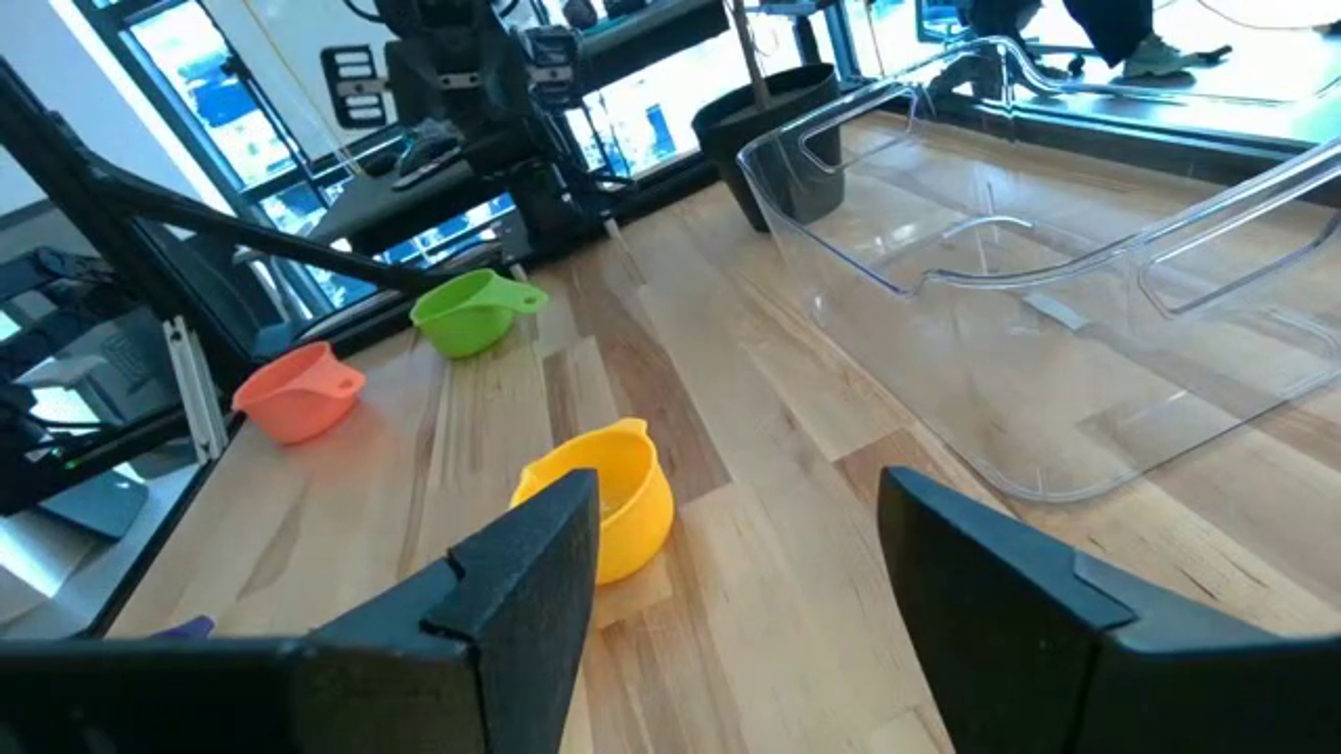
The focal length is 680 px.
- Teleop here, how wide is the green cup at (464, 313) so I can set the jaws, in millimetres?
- Close to 95 mm.
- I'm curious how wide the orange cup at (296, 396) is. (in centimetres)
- 8.1 cm
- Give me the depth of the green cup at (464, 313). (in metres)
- Looks like 0.550 m.
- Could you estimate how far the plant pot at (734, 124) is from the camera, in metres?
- The camera is 0.498 m from the plant pot at (734, 124).
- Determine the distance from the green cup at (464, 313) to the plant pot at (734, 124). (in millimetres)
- 259 mm or so.
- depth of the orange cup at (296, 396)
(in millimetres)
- 550 mm from the camera.
